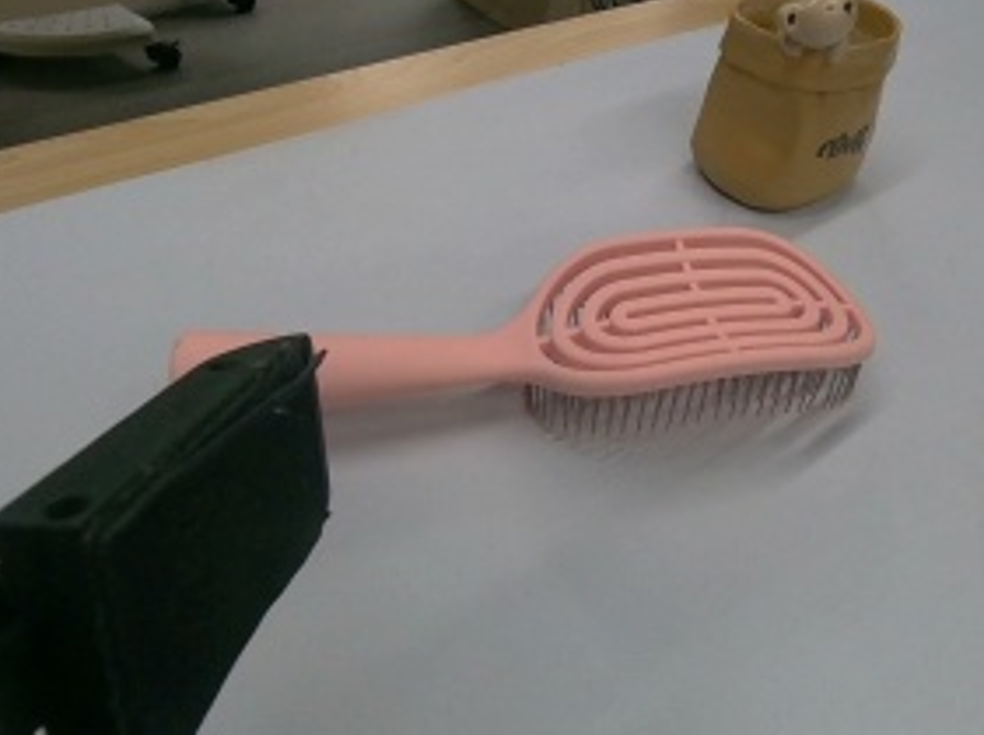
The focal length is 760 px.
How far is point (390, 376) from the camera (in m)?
0.231
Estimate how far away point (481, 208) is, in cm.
33.8
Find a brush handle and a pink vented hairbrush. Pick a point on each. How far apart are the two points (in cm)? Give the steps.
Brush handle: pixel (376, 369), depth ≈ 23.0 cm
Pink vented hairbrush: pixel (691, 323), depth ≈ 24.2 cm
Difference in the image plane ≈ 9.8 cm
Depth difference = 24.2 − 23.0 = 1.2 cm
Total distance = √(difference in the image plane² + depth difference²) = √(9.8² + 1.2²) = 9.9 cm
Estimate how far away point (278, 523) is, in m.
0.076
